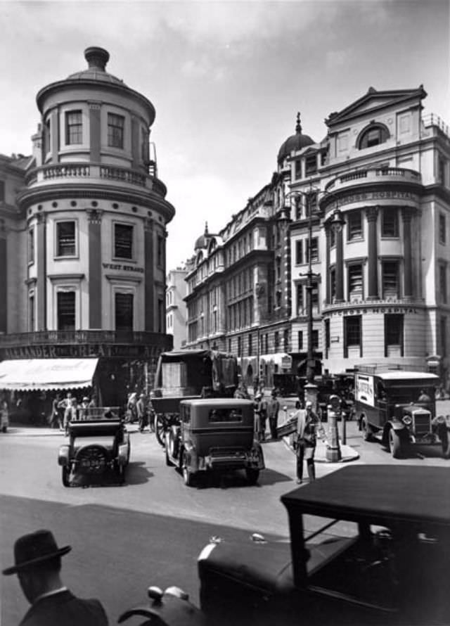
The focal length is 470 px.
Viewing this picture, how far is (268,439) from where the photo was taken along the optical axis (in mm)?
17766

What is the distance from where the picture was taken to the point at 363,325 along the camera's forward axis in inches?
428

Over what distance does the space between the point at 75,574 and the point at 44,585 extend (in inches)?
77.8

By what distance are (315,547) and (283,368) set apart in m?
28.1

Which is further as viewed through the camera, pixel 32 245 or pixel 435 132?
pixel 32 245

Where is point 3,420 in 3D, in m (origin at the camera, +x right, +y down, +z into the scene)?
(-9.19, 4.46, 19.39)

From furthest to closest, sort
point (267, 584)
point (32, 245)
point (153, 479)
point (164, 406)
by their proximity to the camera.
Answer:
1. point (164, 406)
2. point (153, 479)
3. point (32, 245)
4. point (267, 584)

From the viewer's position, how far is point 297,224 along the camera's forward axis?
10578mm

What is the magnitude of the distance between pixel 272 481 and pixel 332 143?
280 inches

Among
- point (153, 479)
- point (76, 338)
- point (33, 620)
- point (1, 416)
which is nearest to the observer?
point (33, 620)

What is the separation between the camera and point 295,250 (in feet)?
48.7

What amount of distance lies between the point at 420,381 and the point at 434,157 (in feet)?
21.9

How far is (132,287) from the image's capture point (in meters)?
10.7

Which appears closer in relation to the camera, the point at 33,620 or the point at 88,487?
the point at 33,620

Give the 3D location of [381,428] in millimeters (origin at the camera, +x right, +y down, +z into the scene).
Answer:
(4934, 3648, 14711)

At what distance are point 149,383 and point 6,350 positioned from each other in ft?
43.8

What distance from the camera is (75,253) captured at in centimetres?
1014

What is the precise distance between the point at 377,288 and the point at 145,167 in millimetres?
8488

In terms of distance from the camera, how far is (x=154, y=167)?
532cm

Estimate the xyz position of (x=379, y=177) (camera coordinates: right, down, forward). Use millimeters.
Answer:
(3888, -3410, 11750)

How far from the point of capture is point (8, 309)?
6.53m

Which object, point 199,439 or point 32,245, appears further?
point 199,439

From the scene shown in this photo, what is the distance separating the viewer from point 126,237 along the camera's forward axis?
41.2 feet
